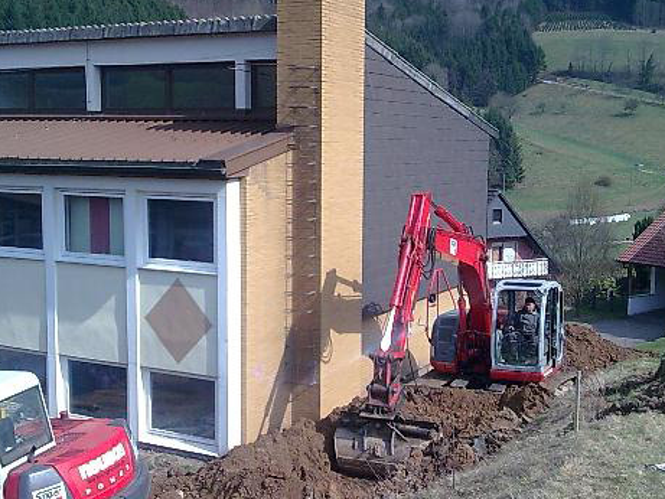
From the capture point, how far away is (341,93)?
54.6ft

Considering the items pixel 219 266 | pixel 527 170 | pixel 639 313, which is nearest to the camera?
pixel 219 266

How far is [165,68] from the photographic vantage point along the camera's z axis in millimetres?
18176

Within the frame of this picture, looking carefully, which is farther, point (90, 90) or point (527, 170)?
point (527, 170)

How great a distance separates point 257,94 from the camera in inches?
685

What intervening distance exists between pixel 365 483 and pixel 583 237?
99.1 ft

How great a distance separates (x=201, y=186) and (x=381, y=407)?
4.62m

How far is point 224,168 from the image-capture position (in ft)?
46.3

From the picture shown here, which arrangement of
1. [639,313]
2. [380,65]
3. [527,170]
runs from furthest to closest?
[527,170] > [639,313] > [380,65]

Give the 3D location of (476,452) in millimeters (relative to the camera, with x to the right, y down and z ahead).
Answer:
(2361, 3325, 15243)

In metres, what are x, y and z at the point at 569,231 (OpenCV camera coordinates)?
(11.06, -0.85, 43.65)

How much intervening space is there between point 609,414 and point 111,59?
11.5 metres

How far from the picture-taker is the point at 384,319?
64.7 feet

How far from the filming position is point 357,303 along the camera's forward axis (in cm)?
1776

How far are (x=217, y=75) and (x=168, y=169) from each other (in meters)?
3.63

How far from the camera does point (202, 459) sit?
1565cm

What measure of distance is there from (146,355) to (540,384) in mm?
7456

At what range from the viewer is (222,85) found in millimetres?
17672

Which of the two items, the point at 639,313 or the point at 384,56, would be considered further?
the point at 639,313

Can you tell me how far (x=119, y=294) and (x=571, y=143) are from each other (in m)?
69.8

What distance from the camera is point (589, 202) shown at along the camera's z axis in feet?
161

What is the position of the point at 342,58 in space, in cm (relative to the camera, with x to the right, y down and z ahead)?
(18, -345, 1662)
